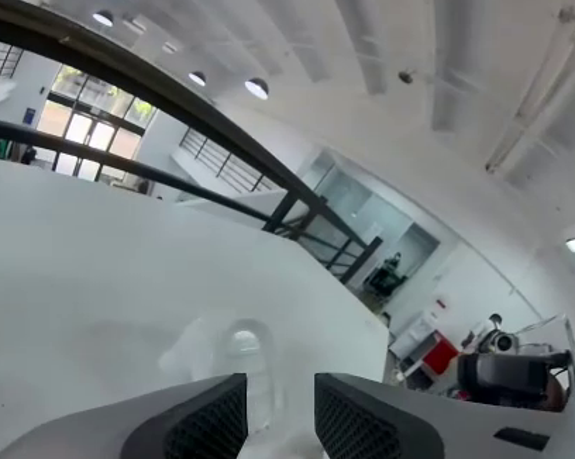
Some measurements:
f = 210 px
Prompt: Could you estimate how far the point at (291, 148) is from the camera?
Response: 18 ft.

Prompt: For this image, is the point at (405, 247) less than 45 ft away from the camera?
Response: Yes.

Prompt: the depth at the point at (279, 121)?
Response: 18 ft.

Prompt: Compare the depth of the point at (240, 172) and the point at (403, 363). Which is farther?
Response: The point at (240, 172).

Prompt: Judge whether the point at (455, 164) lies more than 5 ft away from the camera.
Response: Yes.

